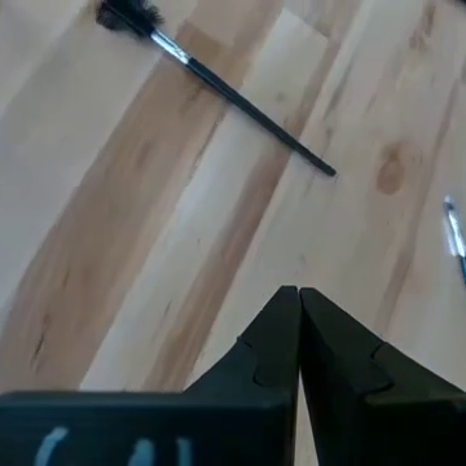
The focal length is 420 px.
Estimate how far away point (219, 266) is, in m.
0.215
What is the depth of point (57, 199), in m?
0.192
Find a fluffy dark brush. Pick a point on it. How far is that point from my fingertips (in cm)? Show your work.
Where the fingertips would meet: pixel (304, 310), depth ≈ 11.0 cm
Fluffy dark brush: pixel (143, 21), depth ≈ 21.6 cm
Forward = object depth − fingertip depth = 21.6 − 11.0 = 10.6 cm
Right of the fingertips ≈ -7.4 cm
Down from the fingertips ≈ -13.1 cm
Straight-line distance = √(forward² + right² + down²) = √(10.6² + (-7.4)² + (-13.1)²) = 18.4 cm
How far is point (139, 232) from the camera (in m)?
0.203
